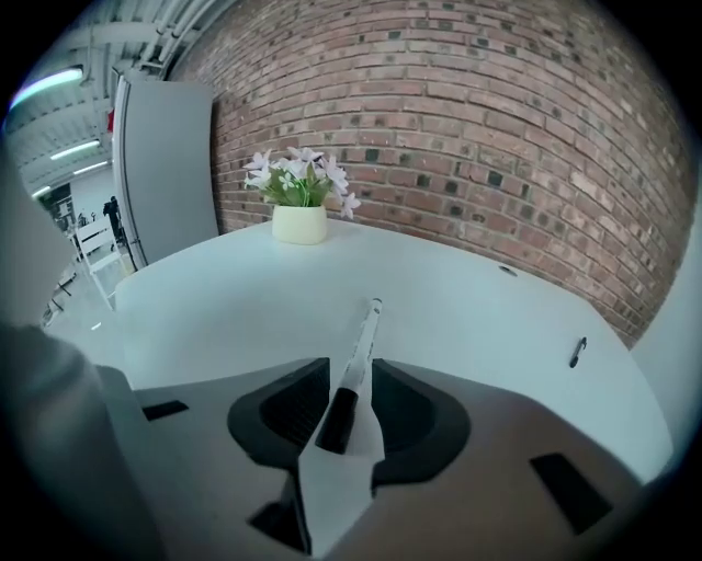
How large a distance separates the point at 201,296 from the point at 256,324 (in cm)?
10.7

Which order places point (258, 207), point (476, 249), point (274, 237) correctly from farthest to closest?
point (258, 207), point (476, 249), point (274, 237)

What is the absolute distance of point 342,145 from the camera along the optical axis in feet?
1.610

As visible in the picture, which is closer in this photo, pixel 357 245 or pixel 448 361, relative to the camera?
pixel 448 361

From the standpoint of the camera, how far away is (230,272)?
24.0cm

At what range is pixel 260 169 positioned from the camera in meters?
0.287

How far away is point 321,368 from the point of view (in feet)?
0.312

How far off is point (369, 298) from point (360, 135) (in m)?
0.555

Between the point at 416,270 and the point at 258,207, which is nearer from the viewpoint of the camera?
the point at 416,270

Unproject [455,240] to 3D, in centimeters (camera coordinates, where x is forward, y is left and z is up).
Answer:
(48.3, -34.7, 12.4)

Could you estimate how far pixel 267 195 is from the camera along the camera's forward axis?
31.1 cm

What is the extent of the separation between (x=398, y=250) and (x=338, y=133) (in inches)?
18.80

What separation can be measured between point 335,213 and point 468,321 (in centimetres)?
55.9

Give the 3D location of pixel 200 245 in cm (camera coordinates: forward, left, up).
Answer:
(31.2, 35.2, 7.7)

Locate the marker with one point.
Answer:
(359, 352)

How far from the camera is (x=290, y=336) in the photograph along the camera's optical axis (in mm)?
157

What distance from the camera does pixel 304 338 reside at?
159mm

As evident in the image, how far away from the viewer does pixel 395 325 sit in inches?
7.33
